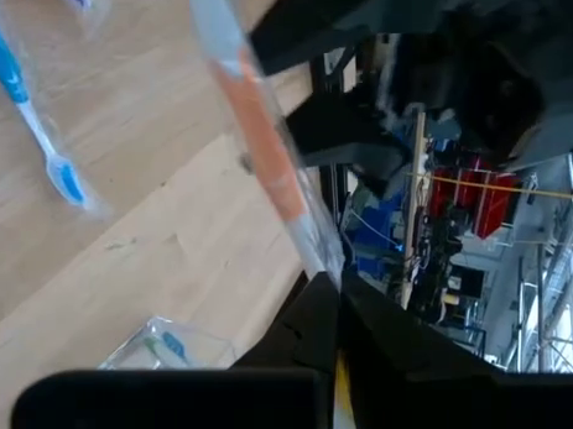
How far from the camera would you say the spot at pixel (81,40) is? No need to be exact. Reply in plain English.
Measured from the camera, the spot at pixel (81,40) is 24 centimeters away.
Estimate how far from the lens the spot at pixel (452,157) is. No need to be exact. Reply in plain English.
The camera sees the spot at pixel (452,157) at a depth of 270 centimeters.
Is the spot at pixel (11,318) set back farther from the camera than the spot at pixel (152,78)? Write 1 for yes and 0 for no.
0
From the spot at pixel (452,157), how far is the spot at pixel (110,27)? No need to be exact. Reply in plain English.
The direct distance between the spot at pixel (452,157) and the spot at pixel (110,27) works out to 276 centimeters.
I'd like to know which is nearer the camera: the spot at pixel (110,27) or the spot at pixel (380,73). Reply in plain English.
Comparing the spot at pixel (110,27) with the spot at pixel (380,73), the nearer to the camera is the spot at pixel (380,73).
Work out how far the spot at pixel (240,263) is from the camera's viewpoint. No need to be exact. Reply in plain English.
The camera sees the spot at pixel (240,263) at a depth of 46 centimeters.
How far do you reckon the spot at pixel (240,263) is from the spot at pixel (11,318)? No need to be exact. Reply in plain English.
The Euclidean distance from the spot at pixel (240,263) to the spot at pixel (11,318) measures 25 centimeters.
